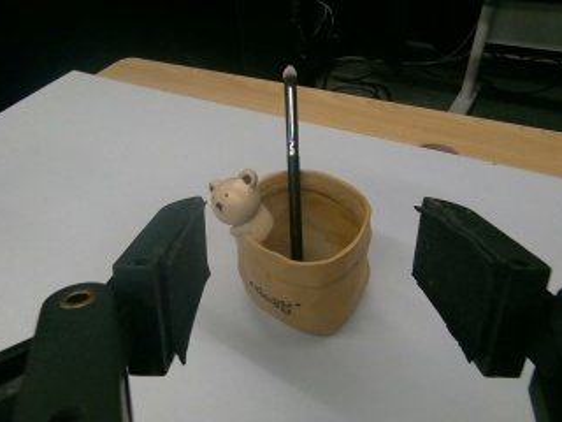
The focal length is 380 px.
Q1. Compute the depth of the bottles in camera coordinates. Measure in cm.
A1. I don't see the bottles anywhere in the frame.

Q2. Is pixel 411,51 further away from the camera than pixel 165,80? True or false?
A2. True.

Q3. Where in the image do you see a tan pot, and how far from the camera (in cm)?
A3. 306,264, 18.8cm

